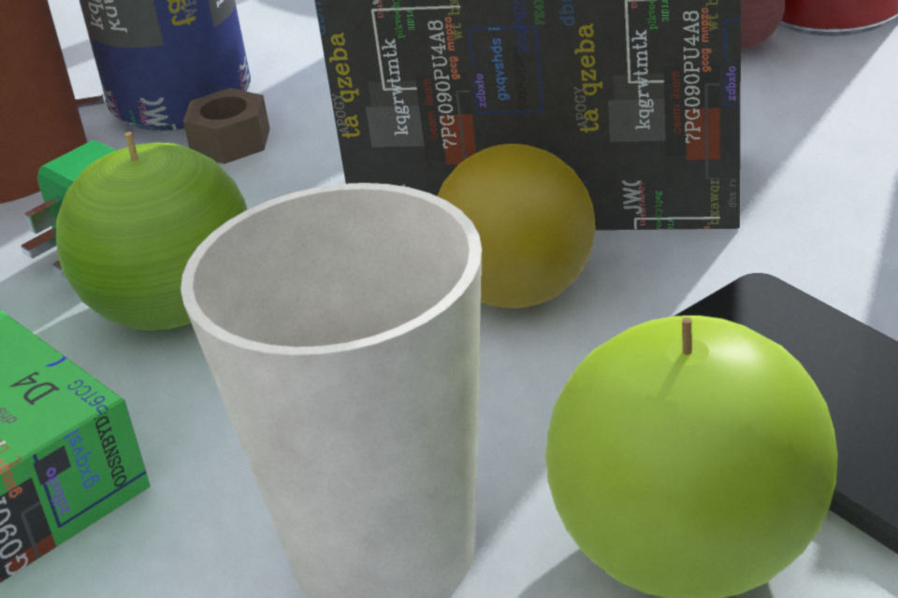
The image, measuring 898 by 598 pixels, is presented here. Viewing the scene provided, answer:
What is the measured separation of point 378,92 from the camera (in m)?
0.544

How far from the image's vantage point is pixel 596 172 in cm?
55.1

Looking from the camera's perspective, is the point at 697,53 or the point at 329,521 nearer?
the point at 329,521

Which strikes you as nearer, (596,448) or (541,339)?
(596,448)

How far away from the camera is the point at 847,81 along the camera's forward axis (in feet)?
2.096

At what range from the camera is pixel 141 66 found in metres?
0.644

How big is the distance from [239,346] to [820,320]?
220 mm

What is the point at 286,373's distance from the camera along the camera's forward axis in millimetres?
355

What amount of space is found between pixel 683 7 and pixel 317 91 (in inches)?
8.83

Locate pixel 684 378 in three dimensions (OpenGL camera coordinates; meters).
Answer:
(0.059, -0.020, -0.379)

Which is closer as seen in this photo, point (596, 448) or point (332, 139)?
point (596, 448)

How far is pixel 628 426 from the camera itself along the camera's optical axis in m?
0.376

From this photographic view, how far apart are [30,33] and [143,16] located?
48 millimetres

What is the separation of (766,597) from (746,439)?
6.2 cm

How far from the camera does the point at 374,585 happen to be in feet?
1.336

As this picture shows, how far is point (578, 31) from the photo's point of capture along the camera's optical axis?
1.701 feet

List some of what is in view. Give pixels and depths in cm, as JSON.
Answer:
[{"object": "cup", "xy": [357, 409], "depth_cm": 36.3}, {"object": "nut", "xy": [227, 124], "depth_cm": 63.0}]

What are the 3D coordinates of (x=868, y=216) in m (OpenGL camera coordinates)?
(0.154, 0.030, -0.555)
